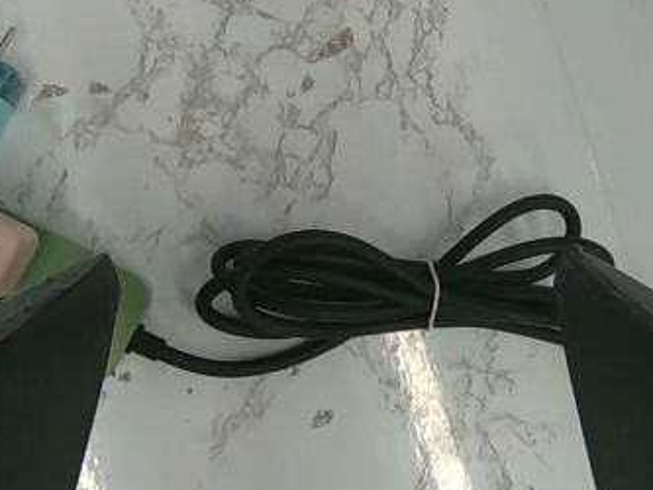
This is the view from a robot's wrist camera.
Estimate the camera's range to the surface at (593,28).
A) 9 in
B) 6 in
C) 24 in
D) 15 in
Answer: D)
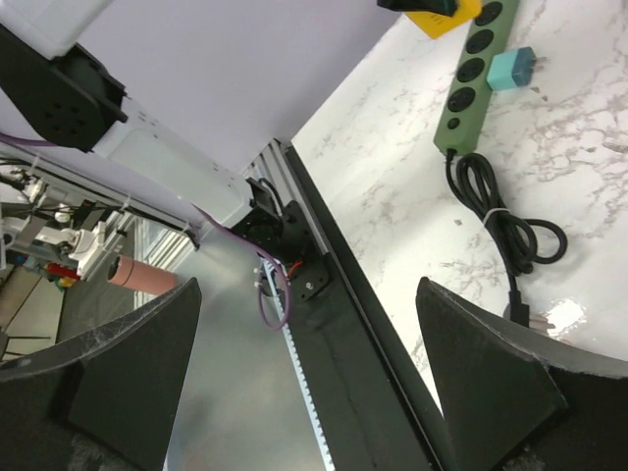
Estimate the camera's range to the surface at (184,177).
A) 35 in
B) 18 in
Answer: B)
